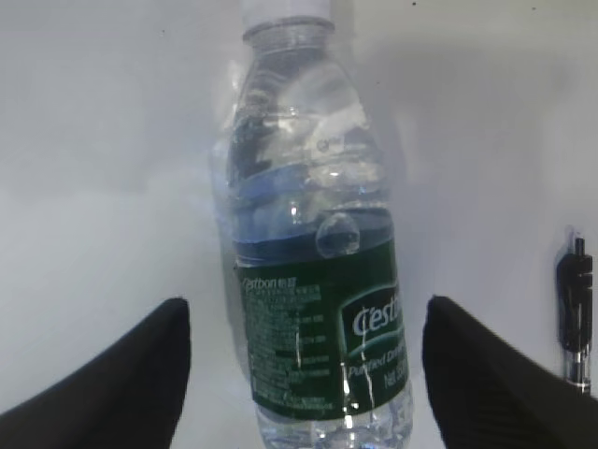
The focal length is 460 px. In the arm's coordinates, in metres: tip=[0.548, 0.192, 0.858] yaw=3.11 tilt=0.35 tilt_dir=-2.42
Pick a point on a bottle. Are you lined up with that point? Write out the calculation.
Bottle: pixel (312, 220)
Where the gripper would land: (284, 298)
Error right in the picture ≈ 0.010 m
Error up in the picture ≈ 0.024 m
Picture right, in the arm's axes = (cos(yaw), sin(yaw)) = (cos(3.11), sin(3.11)) = (-1.000, 0.032)
Picture up, in the arm's axes = (-sin(yaw), cos(yaw)) = (-0.032, -1.000)
Move = error right × picture right + error up × picture up = 0.010 × (-1.000, 0.032) + 0.024 × (-0.032, -1.000) = (-0.011, -0.024) m
Target = tip + move = (0.548, 0.192) + (-0.011, -0.024) = (0.537, 0.168) m
Length of the move = √((-0.011)² + (-0.024)²) = 0.026 m
Lined up (within 0.02 m)? 0.026 ≥ 0.02, so no
